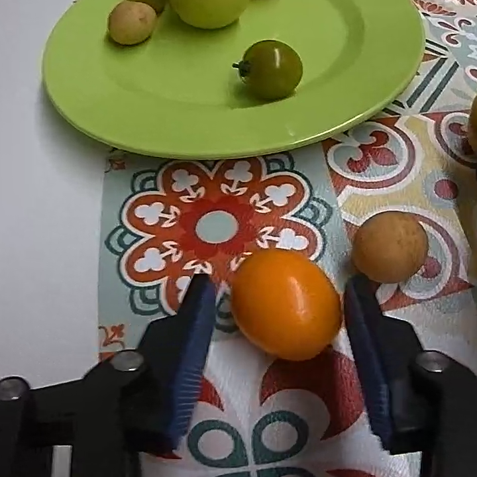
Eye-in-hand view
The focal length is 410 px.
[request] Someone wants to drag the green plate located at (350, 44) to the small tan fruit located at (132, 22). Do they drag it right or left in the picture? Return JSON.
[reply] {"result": "left"}
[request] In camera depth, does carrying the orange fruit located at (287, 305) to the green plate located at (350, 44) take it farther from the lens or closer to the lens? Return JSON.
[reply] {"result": "farther"}
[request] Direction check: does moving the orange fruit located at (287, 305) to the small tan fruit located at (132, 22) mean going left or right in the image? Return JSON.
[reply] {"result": "left"}
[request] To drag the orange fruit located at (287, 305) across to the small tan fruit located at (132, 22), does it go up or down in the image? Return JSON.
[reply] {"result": "up"}
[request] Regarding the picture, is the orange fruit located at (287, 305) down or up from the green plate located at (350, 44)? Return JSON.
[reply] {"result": "down"}
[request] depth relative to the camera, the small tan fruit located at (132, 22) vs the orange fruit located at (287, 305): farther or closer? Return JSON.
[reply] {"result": "farther"}
